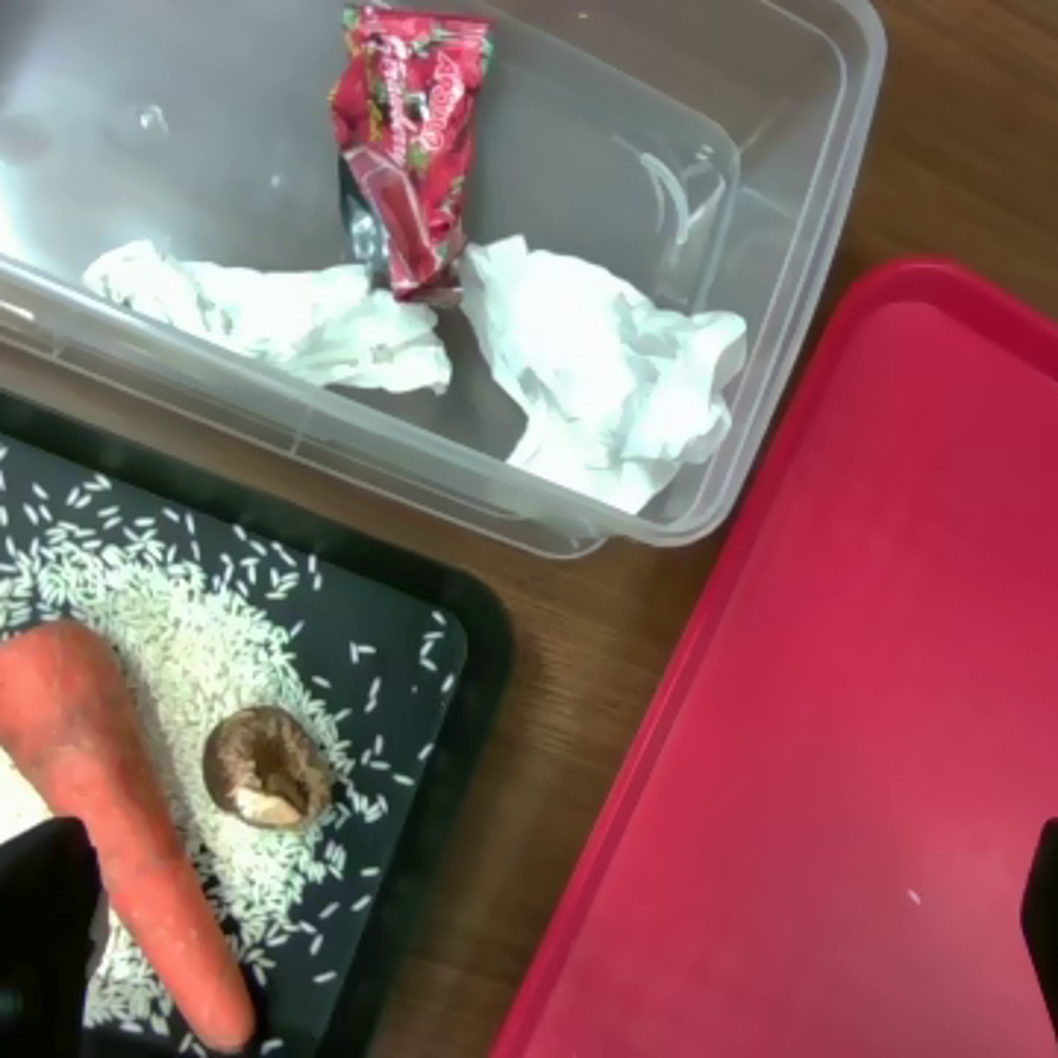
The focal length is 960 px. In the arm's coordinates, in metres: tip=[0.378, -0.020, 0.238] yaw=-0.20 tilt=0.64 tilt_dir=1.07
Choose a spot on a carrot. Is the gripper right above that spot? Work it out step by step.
Carrot: at (101, 777)
Going straight down, the gripper lands at: (413, 727)
Offset right in the image ≈ -0.093 m
Offset up in the image ≈ -0.013 m
Image right, in the arm's axes = (cos(yaw), sin(yaw)) = (cos(-0.20), sin(-0.20)) = (0.980, -0.199)
Image up, in the arm's axes = (-sin(yaw), cos(yaw)) = (0.199, 0.980)
Move = offset right × image right + offset up × image up = -0.093 × (0.980, -0.199) + (-0.013) × (0.199, 0.980) = (-0.094, 0.006) m
Target = tip + move = (0.378, -0.020) + (-0.094, 0.006) = (0.284, -0.014) m
Distance to move = √((-0.094)² + 0.006²) = 0.094 m
Lined up (within 0.02 m)? 0.094 ≥ 0.02, so no
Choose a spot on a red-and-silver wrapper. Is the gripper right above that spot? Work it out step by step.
Red-and-silver wrapper: at (412, 133)
Going straight down, the gripper lands at: (413, 727)
Offset right in the image ≈ -0.009 m
Offset up in the image ≈ 0.211 m
Image right, in the arm's axes = (cos(yaw), sin(yaw)) = (cos(-0.20), sin(-0.20)) = (0.980, -0.199)
Image up, in the arm's axes = (-sin(yaw), cos(yaw)) = (0.199, 0.980)
Move = offset right × image right + offset up × image up = -0.009 × (0.980, -0.199) + 0.211 × (0.199, 0.980) = (0.033, 0.209) m
Target = tip + move = (0.378, -0.020) + (0.033, 0.209) = (0.411, 0.189) m
Distance to move = √(0.033² + 0.209²) = 0.212 m
Lined up (within 0.02 m)? 0.212 ≥ 0.02, so no
